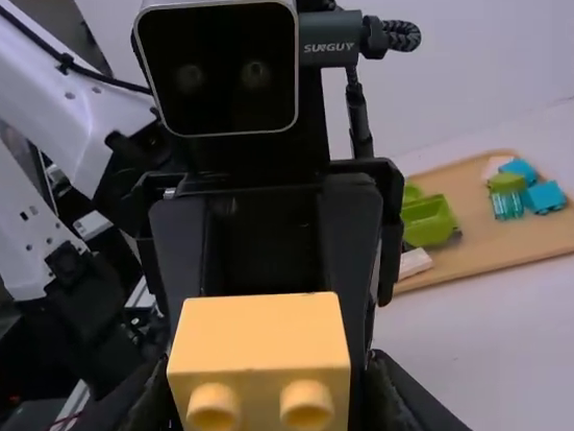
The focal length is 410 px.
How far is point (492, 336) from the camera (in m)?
0.374
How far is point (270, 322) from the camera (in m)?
0.078
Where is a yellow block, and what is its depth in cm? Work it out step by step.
Location: (258, 369)
Endpoints: (168, 380), (349, 380)
Size in pixels = 349 - 168 = 181 px
Physical size ≈ 3.2 cm
Depth = focal length × physical size / size in pixels = 410 × 3.2 / 181 = 7.2 cm
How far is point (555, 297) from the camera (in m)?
0.382
